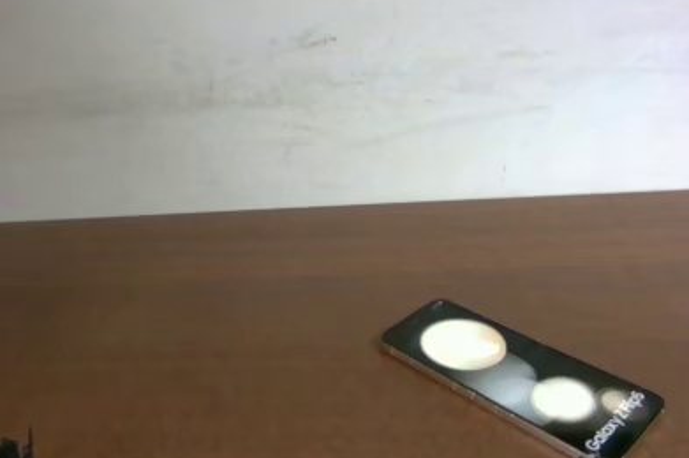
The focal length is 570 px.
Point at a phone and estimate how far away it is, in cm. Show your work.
Position in the image: (580, 409)
Edges: (394, 326), (640, 436)
Apparent span = √((640 - 394)² + (436 - 326)²) = 269 px
Physical span ≈ 17.0 cm
Depth = focal length · physical span / apparent span = 570 · 17.0 / 269 = 36.0 cm
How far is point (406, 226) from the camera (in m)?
0.58
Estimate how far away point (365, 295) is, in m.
0.48
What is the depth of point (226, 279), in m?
0.52
